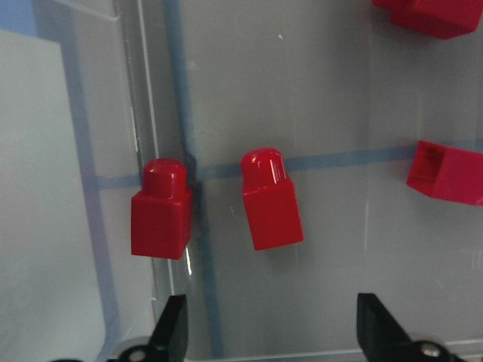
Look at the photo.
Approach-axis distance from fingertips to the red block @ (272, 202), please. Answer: 0.049m
